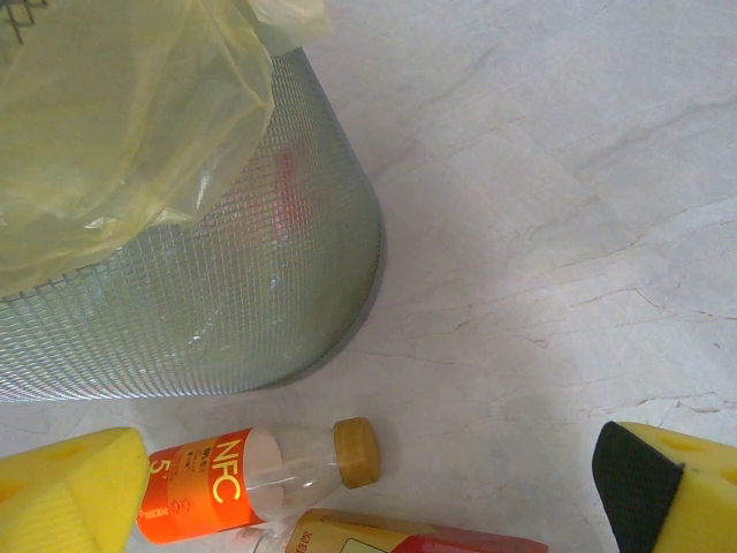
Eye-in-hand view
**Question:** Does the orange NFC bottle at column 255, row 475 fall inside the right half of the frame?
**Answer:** No.

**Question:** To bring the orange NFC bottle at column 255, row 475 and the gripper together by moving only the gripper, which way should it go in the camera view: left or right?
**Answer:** Left.

